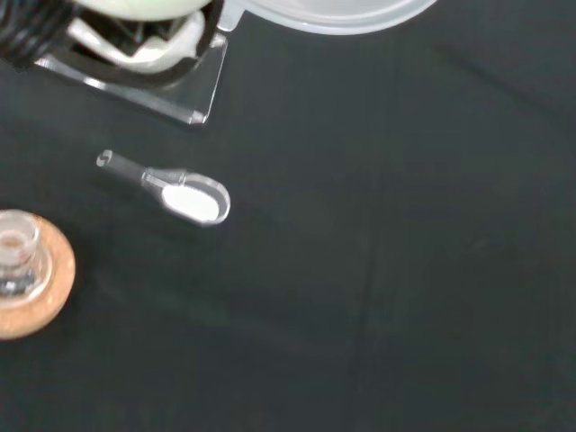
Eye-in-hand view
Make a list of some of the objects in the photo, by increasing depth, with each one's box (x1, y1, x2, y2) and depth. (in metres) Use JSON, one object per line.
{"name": "small glass bottle", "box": [0, 211, 52, 308], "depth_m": 0.349}
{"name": "round wooden coaster", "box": [0, 215, 76, 339], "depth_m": 0.349}
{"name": "clear plastic scoop", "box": [96, 150, 230, 227], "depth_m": 0.451}

